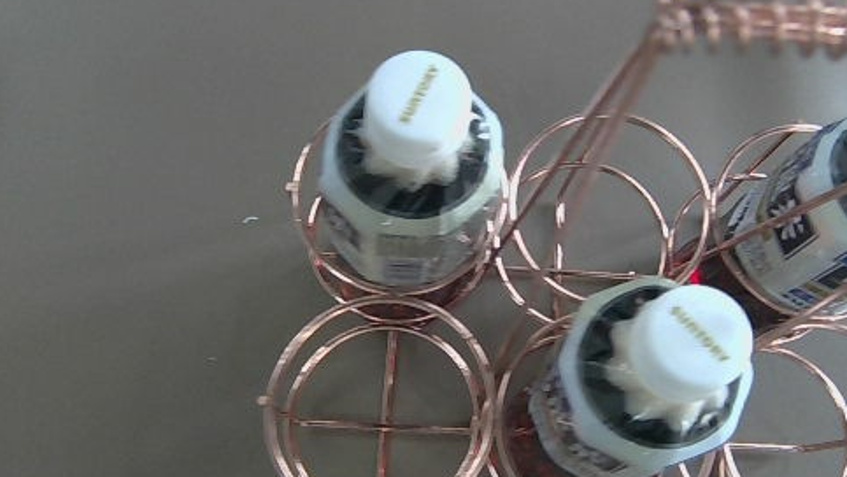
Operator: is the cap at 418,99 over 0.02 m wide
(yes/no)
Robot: Yes.
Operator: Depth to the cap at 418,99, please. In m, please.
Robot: Approximately 0.272 m.
